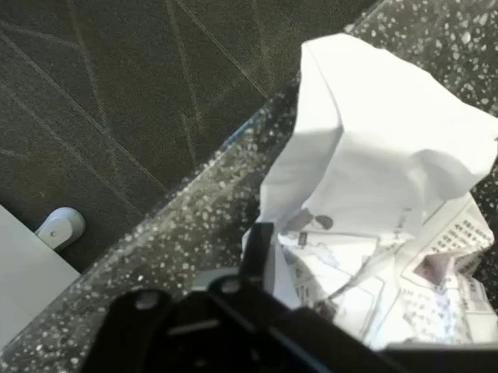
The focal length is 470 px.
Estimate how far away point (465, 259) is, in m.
0.17
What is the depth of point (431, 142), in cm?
14.1
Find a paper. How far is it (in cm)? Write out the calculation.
Pixel: (369, 205)
Opposite edges: (260, 188), (469, 194)
Size in the image = √((469 − 260)² + (194 − 188)²) = 209 px
Real size ≈ 6.8 cm
Distance = focal length × real size / size in the image = 470 × 6.8 / 209 = 15.3 cm
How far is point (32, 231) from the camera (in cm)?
104.7
